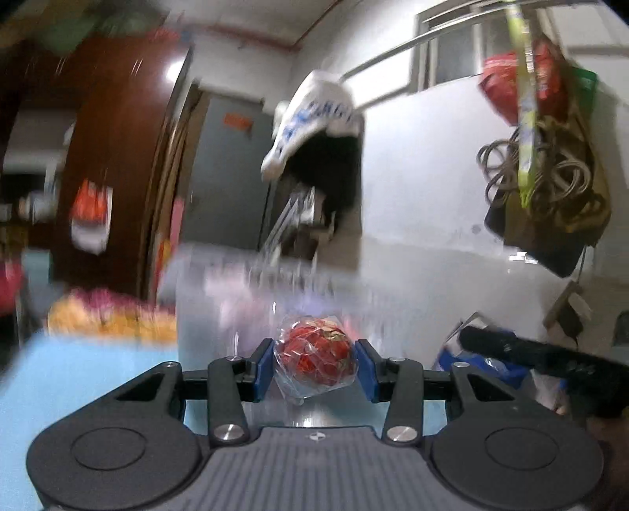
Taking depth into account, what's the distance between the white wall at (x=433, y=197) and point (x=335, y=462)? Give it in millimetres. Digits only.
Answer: 1076
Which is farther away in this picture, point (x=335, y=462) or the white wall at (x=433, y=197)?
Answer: white wall at (x=433, y=197)
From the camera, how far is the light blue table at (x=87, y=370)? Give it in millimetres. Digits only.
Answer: 236
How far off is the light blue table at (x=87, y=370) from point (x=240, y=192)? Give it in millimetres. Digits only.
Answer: 2557
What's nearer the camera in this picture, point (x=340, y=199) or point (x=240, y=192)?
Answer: point (x=340, y=199)
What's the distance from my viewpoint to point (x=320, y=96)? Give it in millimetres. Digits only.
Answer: 1194
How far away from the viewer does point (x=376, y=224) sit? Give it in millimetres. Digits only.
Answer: 1261
